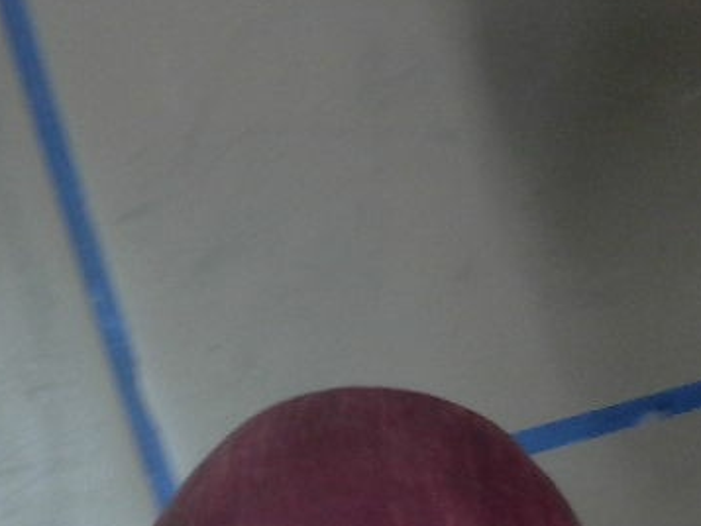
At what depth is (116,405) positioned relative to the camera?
0.323 metres

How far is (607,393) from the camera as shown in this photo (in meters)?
0.330

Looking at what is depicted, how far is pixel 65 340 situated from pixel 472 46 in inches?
6.87

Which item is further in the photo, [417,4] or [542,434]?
[542,434]

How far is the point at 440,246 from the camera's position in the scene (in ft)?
1.048

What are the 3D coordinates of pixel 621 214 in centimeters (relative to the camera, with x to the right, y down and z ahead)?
(9.3, -1.7, 32.0)

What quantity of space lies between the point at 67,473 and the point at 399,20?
20.0 cm

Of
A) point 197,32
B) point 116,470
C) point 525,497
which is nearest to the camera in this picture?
point 525,497

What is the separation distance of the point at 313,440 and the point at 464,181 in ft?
0.633

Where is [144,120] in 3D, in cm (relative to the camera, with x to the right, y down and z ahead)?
(-7.0, -4.9, 30.8)

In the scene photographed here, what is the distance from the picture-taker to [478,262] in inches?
12.63

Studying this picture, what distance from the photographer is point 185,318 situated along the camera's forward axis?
1.048 ft

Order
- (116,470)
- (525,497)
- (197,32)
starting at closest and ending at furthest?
(525,497) < (197,32) < (116,470)

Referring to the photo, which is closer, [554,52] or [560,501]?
[560,501]

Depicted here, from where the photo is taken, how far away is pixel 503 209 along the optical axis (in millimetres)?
318

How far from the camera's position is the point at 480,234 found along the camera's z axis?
0.319 metres

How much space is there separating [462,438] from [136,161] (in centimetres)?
20.1

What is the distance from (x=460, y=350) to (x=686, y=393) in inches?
3.26

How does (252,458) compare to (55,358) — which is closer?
(252,458)

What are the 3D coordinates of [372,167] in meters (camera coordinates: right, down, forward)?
(0.007, -0.033, 0.314)

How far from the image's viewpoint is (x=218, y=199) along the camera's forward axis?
1.028 feet

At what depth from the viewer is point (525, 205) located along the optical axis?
12.53 inches

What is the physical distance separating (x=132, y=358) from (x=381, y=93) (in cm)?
12.8
